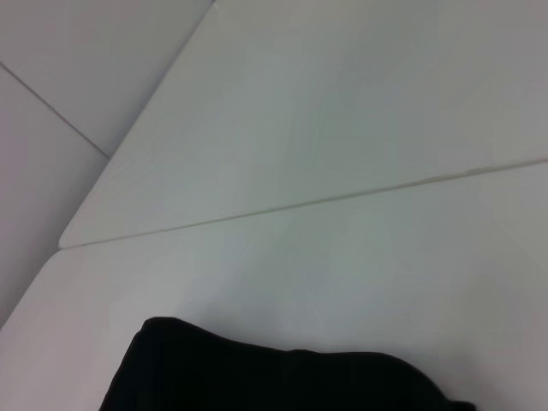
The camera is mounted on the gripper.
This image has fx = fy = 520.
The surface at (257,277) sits 407 millimetres from the camera.
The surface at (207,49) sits 869 millimetres from the camera.
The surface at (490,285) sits 281 millimetres from the camera.
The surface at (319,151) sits 466 millimetres from the camera.
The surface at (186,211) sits 549 millimetres from the camera.
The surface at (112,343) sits 476 millimetres from the camera.
